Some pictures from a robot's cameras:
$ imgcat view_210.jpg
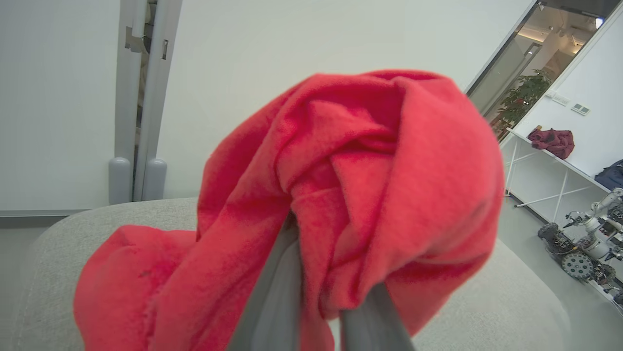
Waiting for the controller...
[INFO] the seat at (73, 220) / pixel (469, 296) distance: 61.5 cm
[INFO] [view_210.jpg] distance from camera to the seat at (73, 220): 27.8 cm
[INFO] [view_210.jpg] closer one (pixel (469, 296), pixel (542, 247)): pixel (469, 296)
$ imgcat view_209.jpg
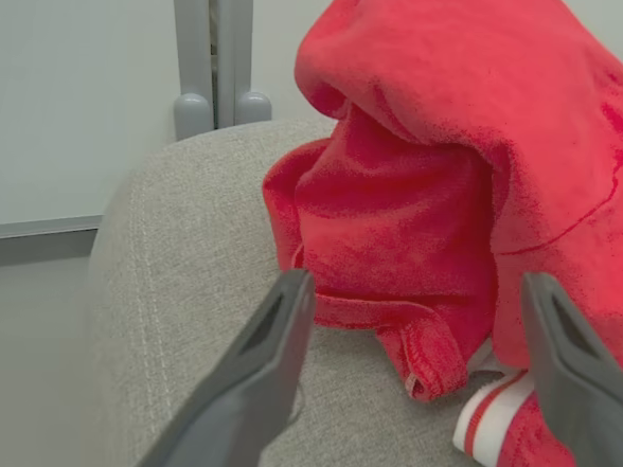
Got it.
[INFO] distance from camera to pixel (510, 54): 14.5 cm
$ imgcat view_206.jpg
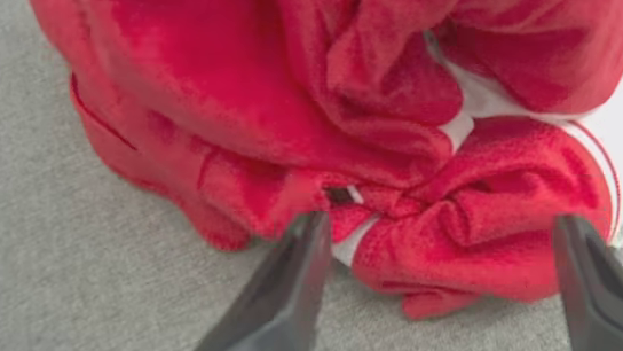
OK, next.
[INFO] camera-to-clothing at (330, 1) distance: 9.9 cm
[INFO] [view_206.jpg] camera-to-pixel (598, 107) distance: 12.9 cm
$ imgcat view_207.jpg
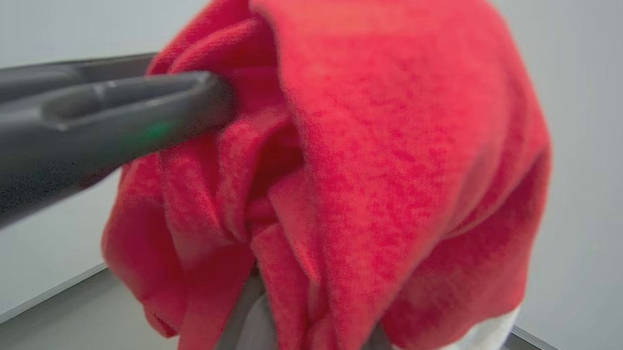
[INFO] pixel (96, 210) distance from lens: 56.9 cm
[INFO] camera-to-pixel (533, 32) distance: 45.7 cm
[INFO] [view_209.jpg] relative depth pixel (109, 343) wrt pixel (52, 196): -38.4 cm
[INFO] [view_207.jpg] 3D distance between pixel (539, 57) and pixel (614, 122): 12.6 cm
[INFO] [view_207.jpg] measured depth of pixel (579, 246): 50.3 cm
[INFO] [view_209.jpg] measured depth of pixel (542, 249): 12.7 cm
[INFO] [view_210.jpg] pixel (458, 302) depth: 39.8 cm
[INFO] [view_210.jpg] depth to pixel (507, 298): 47.8 cm
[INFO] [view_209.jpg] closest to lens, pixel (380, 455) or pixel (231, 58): pixel (380, 455)
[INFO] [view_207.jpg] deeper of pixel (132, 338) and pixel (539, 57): pixel (132, 338)
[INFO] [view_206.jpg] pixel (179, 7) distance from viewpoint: 12.3 cm
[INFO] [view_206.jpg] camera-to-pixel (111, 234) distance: 17.9 cm
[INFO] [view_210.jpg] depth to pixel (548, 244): 236.1 cm
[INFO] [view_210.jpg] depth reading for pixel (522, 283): 55.7 cm
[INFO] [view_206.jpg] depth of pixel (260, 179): 13.9 cm
